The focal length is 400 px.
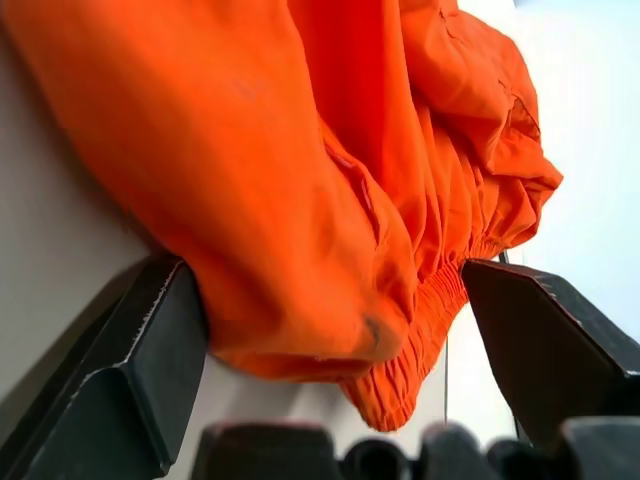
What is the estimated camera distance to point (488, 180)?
25.0cm

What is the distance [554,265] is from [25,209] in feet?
2.156

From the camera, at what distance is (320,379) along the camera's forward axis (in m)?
0.108

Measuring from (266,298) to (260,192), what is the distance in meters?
0.021

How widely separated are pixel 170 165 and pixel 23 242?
0.102ft

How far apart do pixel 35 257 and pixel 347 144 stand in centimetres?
8.3

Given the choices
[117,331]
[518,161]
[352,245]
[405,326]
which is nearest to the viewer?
[117,331]

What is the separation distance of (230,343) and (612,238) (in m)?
0.644

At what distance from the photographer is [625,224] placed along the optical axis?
55.7 centimetres

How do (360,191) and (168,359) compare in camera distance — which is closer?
(168,359)

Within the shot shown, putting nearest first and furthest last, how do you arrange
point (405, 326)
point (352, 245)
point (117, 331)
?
point (117, 331)
point (352, 245)
point (405, 326)

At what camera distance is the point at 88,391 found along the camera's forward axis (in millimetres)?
55

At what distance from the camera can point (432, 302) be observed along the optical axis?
0.175 m

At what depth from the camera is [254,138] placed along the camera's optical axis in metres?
0.068

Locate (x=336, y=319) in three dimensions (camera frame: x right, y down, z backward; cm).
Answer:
(0.4, 1.8, -8.8)

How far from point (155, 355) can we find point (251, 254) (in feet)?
0.074

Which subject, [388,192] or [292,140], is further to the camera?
[388,192]

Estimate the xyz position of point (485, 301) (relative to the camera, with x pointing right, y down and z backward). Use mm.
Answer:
(41, 15, -96)

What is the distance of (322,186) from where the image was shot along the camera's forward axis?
0.080m

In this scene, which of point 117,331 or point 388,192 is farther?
point 388,192

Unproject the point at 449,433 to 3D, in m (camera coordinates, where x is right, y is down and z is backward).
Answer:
(0.020, 0.029, -0.060)

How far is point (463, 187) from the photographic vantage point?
18.3 centimetres

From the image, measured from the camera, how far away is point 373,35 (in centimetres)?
10.2
